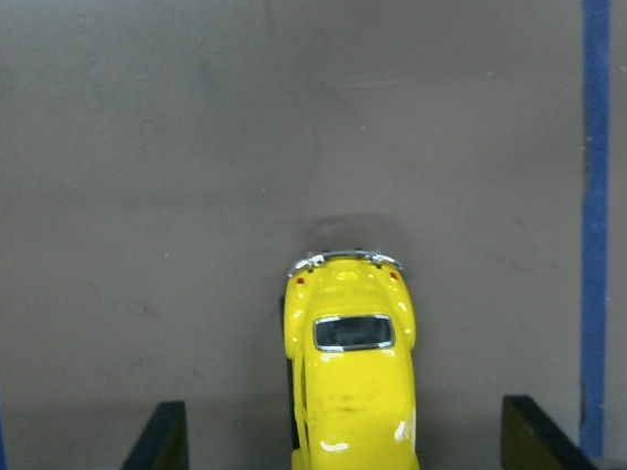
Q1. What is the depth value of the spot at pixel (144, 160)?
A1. 190 millimeters

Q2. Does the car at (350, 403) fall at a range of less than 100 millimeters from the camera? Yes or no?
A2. No

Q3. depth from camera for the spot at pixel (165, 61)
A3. 186 millimeters

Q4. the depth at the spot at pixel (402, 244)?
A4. 199 millimeters

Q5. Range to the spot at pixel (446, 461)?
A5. 212 millimeters

